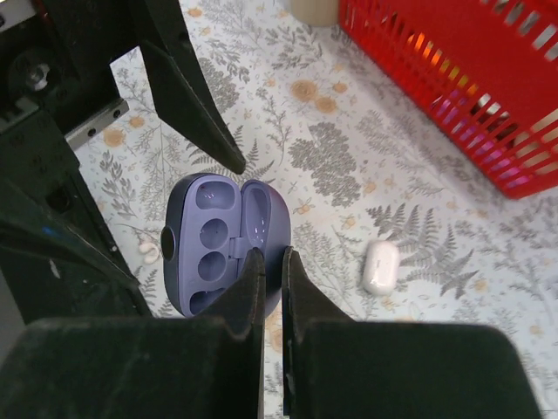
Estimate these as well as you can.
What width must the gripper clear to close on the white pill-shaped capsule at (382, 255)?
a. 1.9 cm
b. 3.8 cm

b.

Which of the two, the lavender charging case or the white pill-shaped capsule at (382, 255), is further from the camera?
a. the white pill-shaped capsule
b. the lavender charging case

a.

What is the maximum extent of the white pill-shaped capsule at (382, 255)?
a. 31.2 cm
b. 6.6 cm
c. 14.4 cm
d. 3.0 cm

b.

